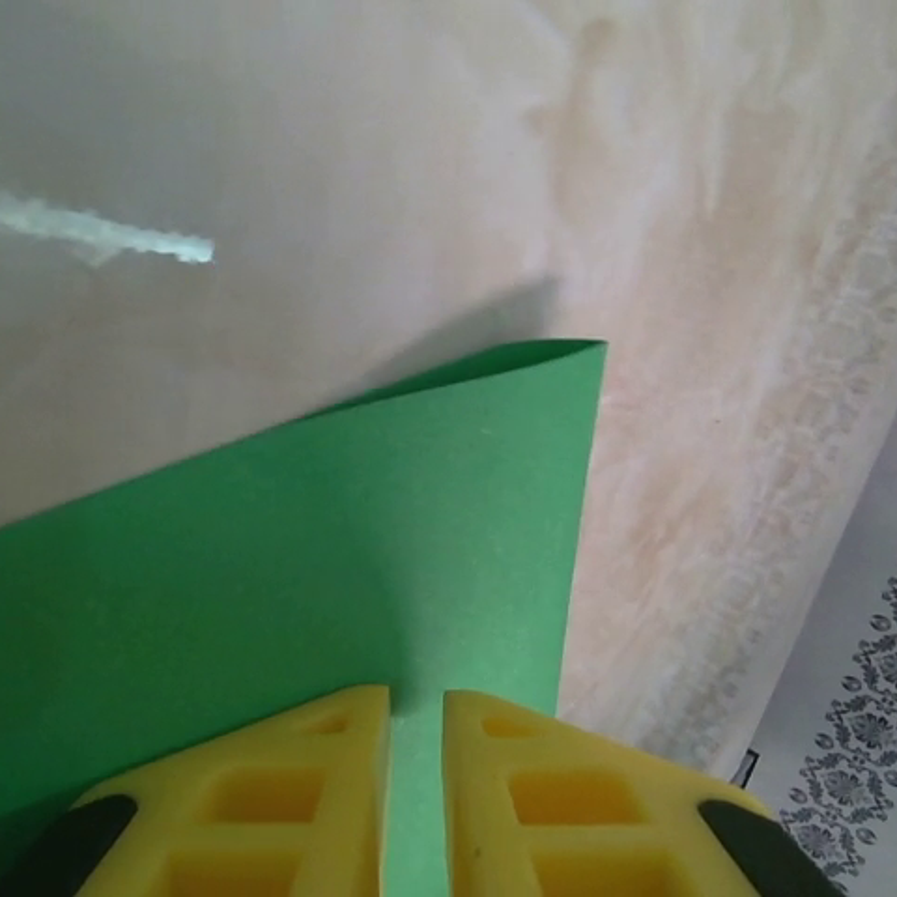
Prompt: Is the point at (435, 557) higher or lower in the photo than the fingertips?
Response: higher

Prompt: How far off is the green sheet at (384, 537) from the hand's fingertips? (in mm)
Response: approximately 29mm

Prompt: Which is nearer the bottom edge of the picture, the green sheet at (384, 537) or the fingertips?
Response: the fingertips

